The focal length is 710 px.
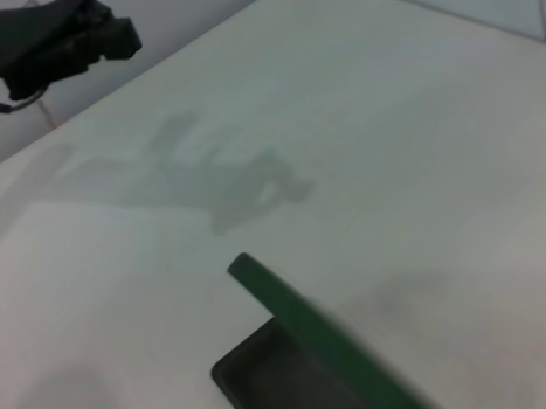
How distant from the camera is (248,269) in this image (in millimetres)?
418

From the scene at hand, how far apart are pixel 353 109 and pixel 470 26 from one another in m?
0.136

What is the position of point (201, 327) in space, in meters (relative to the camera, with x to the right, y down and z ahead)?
(-0.051, 0.089, 0.514)

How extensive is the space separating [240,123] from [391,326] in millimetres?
298

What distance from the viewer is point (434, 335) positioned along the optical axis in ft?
1.440

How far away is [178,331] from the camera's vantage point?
0.520m

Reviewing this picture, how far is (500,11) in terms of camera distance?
1.987 ft

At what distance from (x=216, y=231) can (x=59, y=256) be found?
0.157 metres

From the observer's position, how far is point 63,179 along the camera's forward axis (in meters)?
0.730

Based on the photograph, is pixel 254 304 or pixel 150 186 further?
pixel 150 186

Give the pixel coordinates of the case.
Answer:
(337, 380)

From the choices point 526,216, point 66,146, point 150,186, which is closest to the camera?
point 526,216

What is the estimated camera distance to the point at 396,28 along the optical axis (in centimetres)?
69.8

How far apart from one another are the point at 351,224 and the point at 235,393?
6.15 inches

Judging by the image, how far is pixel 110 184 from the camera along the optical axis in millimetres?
691

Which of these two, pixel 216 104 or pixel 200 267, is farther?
pixel 216 104

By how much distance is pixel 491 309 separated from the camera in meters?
0.438

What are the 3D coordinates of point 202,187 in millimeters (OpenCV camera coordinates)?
(-63, -15, 634)
